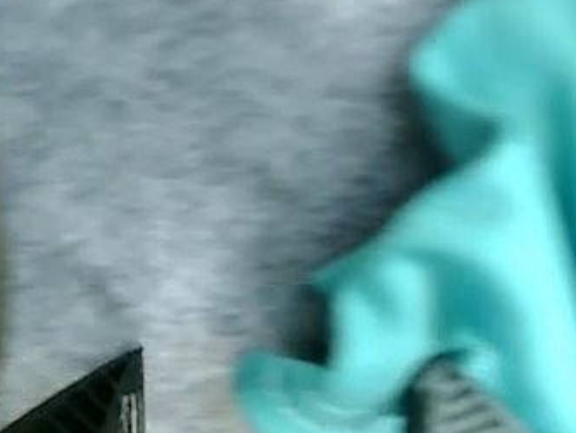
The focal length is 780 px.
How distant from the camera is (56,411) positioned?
108 mm

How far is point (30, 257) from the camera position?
0.447 feet

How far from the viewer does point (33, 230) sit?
0.134m

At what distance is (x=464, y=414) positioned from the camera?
0.110 metres
